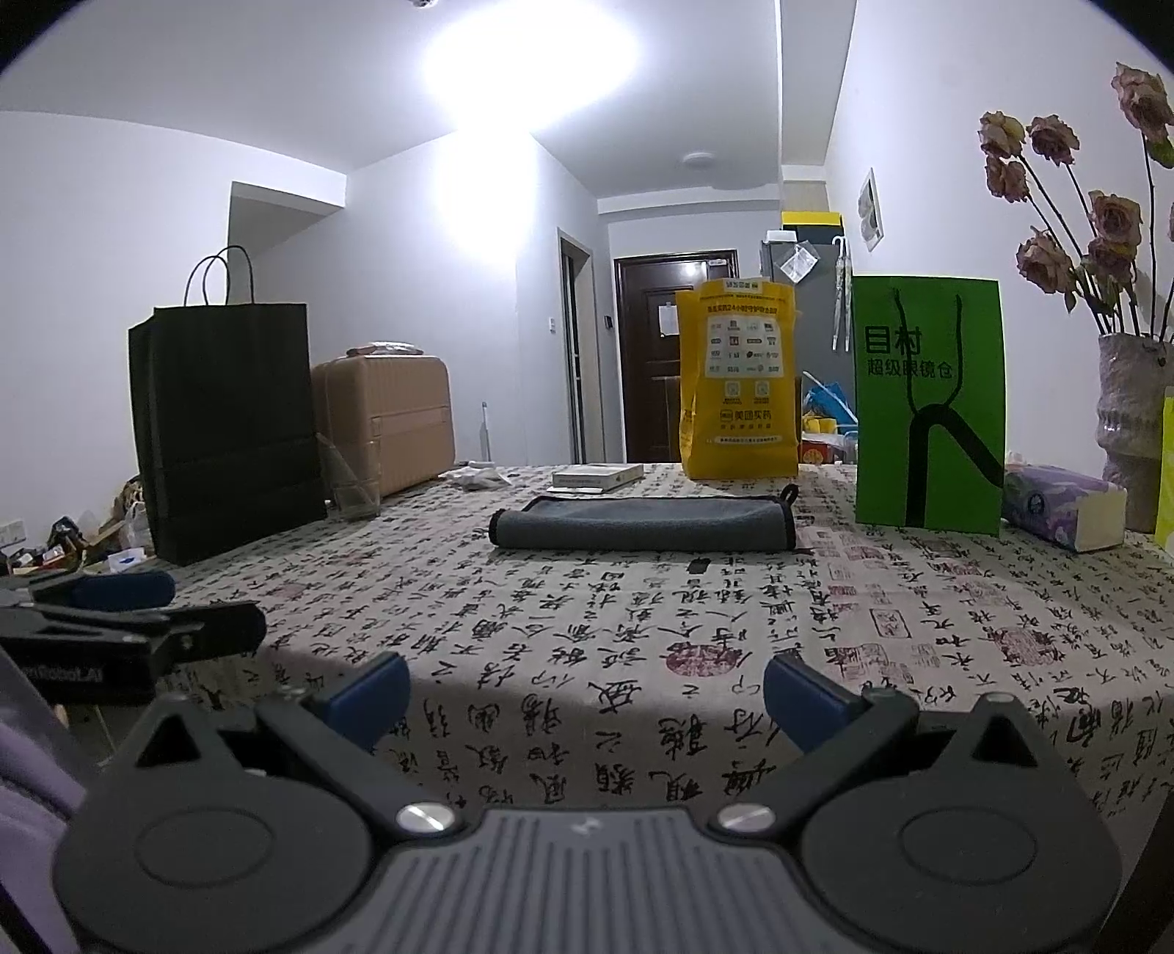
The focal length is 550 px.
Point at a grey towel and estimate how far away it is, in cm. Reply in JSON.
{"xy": [695, 525], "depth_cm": 48.1}
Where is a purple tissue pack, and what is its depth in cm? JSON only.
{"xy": [1045, 505], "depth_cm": 41.3}
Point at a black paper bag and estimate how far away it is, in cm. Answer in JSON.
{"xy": [221, 405], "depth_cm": 56.3}
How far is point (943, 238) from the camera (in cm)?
121.5
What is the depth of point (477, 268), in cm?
299.5
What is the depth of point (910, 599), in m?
0.340
